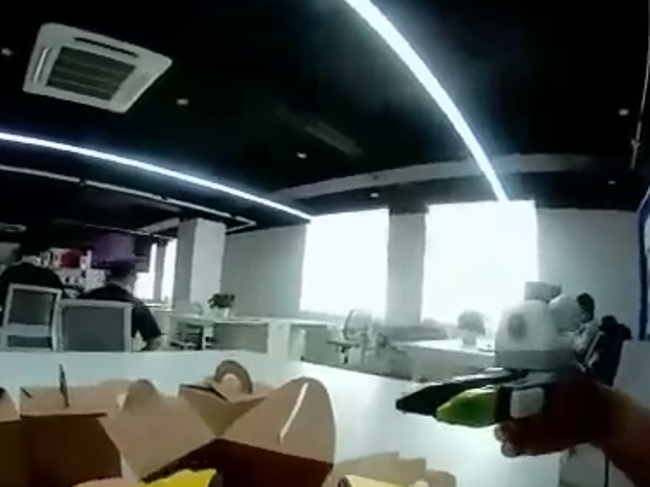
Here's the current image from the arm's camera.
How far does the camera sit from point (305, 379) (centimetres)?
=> 32.3
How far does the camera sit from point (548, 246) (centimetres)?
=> 388.8
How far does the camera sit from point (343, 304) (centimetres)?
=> 513.1
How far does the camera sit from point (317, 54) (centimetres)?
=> 241.9
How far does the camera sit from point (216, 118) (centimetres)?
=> 325.4
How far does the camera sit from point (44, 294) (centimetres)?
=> 203.9
